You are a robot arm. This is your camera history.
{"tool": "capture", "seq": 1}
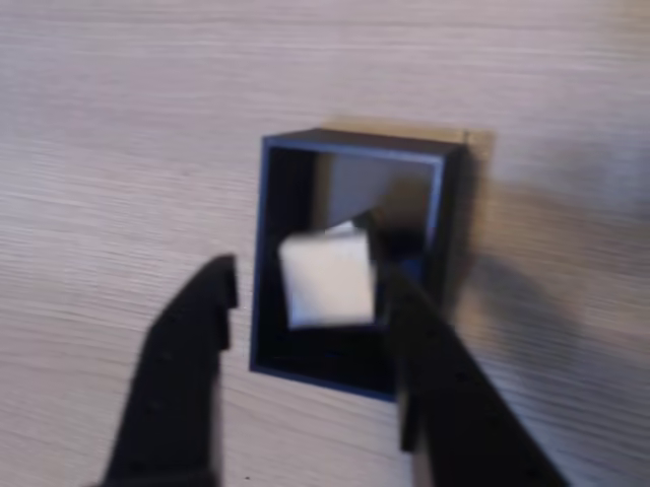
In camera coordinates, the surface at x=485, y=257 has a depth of 15.8 centimeters.
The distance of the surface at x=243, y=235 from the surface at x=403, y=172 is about 8.6 centimeters.
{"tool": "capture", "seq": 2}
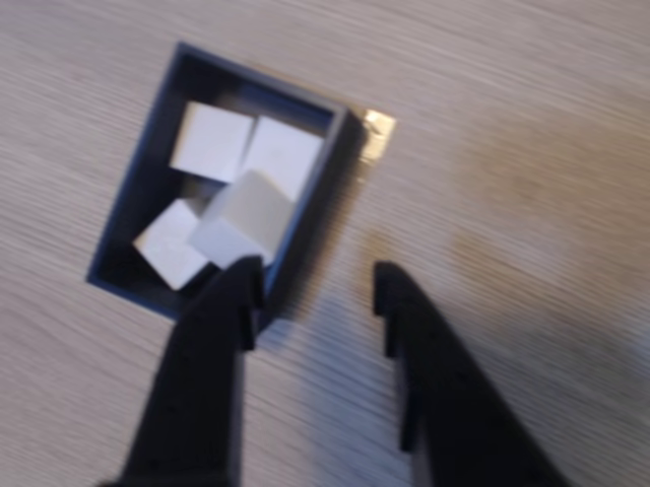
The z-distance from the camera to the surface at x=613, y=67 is 16.1 centimeters.
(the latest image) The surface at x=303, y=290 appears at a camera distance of 18.2 centimeters.
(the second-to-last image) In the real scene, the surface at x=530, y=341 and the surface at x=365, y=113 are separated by 12.8 centimeters, point to point.
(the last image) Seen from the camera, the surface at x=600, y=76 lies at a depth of 16.1 centimeters.
